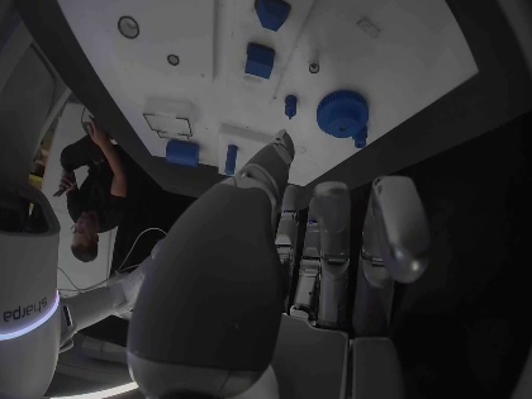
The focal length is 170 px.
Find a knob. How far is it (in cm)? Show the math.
Position in the image: (343, 109)
Opposite edges: (342, 90), (342, 138)
Apparent size = 138 − 90 = 48 px
Physical size ≈ 4.9 cm
Distance = focal length × physical size ÷ apparent size = 170 × 4.9 ÷ 48 = 17.4 cm
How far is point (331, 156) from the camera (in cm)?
27.7
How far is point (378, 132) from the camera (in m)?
0.191
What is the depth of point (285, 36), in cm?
10.7
